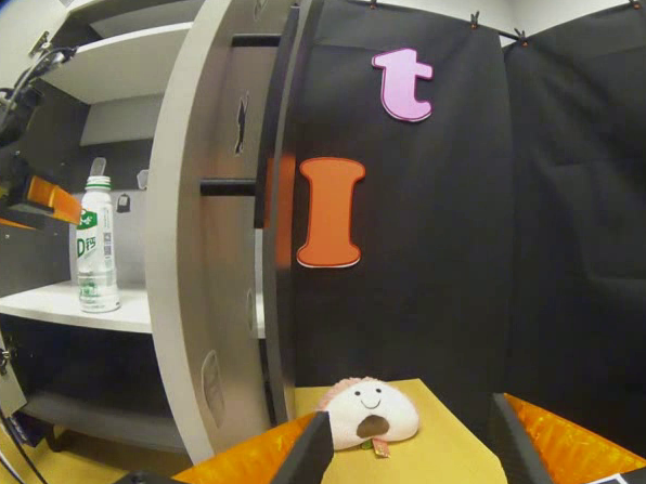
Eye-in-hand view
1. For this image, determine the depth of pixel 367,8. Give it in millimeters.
885 mm
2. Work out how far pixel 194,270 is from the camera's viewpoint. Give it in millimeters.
163 mm
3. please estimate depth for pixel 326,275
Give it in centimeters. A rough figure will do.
89 cm
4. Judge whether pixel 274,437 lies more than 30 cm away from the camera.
No
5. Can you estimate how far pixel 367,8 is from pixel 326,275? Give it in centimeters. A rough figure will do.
97 cm
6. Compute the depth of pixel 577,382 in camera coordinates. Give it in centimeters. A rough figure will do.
71 cm
